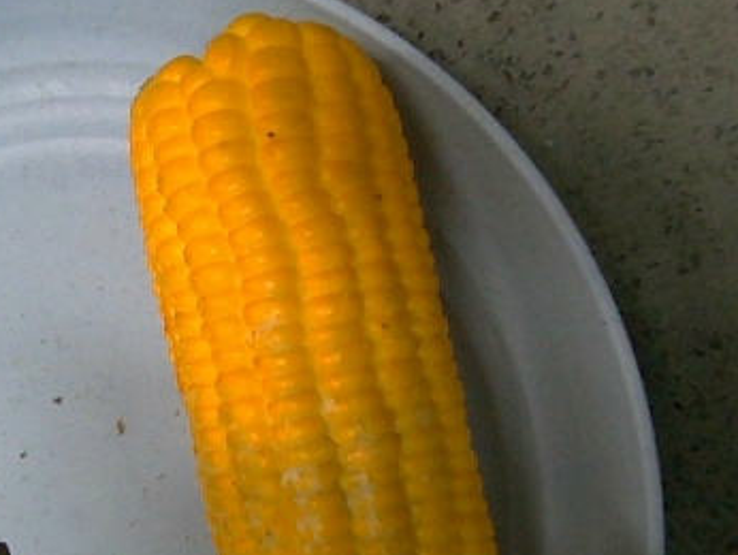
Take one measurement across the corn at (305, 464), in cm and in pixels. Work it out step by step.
Actual span ≈ 4.3 cm
Opposite edges: (203, 488), (467, 427)
Apparent span = √((467 - 203)² + (488 - 427)²) = 271 px
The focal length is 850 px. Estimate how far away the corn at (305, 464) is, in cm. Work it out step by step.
Depth = focal length · actual span / apparent span = 850 · 4.3 / 271 = 13.5 cm
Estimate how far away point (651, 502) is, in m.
0.141
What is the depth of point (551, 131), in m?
0.177
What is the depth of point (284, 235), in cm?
12.6
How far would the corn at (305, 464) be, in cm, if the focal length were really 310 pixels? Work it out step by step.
Depth = focal length · actual span / apparent span = 310 · 4.3 / 271 = 4.9 cm
